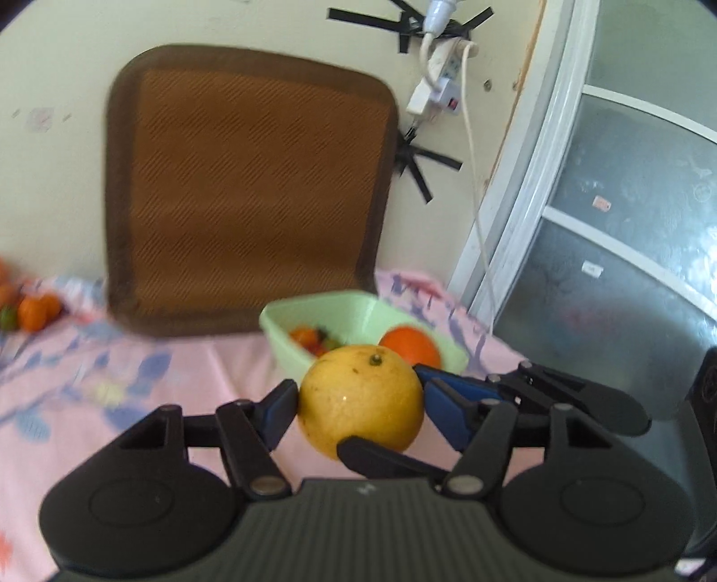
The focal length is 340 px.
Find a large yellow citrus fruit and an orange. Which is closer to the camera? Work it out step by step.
Large yellow citrus fruit: at (359, 391), depth ≈ 12.7 cm
Orange: at (409, 342), depth ≈ 32.2 cm
Comparison: 12.7 < 32.2
Answer: large yellow citrus fruit
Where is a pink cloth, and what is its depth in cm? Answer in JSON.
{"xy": [83, 380], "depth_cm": 20.4}
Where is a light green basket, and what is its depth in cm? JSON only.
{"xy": [354, 316], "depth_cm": 41.9}
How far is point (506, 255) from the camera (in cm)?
62.0
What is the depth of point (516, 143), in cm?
57.0
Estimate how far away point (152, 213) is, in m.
0.314
